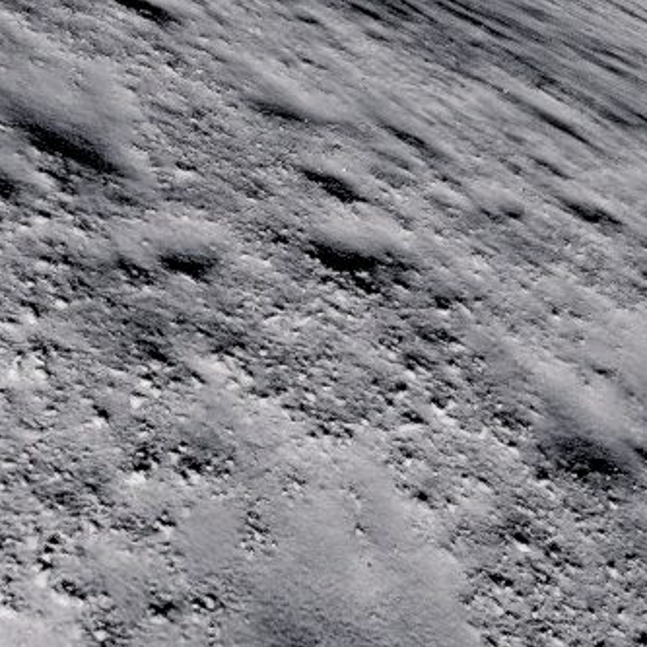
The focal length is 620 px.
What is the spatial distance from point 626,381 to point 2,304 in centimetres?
487

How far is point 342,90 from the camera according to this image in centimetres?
724

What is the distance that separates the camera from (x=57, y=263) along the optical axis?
3.61 m

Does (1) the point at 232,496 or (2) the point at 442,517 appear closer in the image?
(1) the point at 232,496

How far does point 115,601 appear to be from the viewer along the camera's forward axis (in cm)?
264

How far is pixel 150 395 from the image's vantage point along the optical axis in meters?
3.33

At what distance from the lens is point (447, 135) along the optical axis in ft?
25.2

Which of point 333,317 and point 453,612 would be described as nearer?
point 453,612

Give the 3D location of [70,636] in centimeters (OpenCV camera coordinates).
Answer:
(-99, 120, 249)

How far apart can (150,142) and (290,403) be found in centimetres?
253

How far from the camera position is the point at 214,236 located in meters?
4.43

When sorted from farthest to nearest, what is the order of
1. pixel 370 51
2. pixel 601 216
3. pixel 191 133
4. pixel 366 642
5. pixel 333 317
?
pixel 370 51 → pixel 601 216 → pixel 191 133 → pixel 333 317 → pixel 366 642

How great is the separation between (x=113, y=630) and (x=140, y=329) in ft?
5.16

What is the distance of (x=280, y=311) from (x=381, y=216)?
73.5 inches

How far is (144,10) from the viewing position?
6.43 m

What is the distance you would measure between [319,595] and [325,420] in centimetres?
98

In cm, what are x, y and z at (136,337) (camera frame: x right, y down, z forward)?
(-109, 7, 354)

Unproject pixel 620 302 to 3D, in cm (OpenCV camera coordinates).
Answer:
(293, -26, 654)

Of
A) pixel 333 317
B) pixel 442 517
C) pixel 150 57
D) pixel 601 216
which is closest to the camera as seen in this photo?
pixel 442 517

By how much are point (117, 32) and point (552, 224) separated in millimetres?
5140

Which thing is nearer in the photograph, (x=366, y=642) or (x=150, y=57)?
(x=366, y=642)

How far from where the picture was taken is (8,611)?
7.99 ft

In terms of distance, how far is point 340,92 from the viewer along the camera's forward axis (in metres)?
7.17
